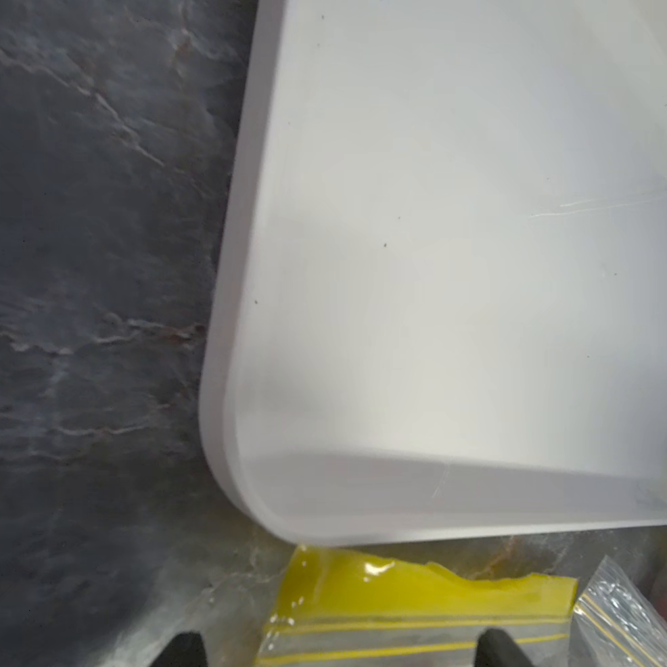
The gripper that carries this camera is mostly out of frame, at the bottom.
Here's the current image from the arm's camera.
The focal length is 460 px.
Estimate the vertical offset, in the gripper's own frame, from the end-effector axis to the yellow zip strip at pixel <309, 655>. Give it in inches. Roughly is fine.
down: 1
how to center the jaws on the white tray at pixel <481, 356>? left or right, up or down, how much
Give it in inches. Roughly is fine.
right: 2 / up: 1
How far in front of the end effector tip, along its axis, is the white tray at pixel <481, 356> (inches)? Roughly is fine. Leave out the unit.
4
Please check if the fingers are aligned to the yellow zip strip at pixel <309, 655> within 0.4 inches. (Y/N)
N
